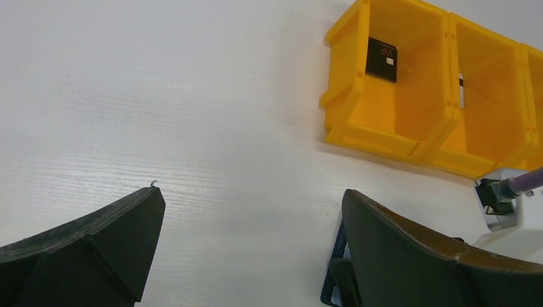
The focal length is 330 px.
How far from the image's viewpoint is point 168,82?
328mm

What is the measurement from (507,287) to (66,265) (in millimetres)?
89

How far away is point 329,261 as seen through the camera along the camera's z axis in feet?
1.12

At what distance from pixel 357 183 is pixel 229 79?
186mm

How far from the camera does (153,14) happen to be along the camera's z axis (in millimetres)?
340

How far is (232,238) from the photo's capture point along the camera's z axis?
0.31 metres

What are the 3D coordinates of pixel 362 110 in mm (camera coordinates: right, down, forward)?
(112, -52, 404)

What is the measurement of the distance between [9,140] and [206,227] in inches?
7.28

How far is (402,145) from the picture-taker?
1.193 ft

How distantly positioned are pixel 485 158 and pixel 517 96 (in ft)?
0.29

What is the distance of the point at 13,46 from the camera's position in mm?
284

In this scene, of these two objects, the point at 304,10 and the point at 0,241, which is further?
the point at 304,10

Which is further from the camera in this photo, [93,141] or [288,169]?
[288,169]

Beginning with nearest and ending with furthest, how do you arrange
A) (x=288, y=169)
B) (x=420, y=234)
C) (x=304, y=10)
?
(x=420, y=234) → (x=288, y=169) → (x=304, y=10)

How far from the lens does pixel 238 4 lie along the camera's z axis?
0.38 metres

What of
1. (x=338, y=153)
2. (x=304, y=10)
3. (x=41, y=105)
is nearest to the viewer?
(x=41, y=105)

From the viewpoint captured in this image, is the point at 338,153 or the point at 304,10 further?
the point at 304,10

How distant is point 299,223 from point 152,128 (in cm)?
17.7

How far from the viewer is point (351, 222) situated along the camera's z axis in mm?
134

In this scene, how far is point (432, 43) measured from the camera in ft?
1.29

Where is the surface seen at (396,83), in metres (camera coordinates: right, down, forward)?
(0.165, -0.093, 0.434)

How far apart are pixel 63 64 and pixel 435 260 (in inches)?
13.35

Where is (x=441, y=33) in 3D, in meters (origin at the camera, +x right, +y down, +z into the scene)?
(0.197, -0.138, 0.380)
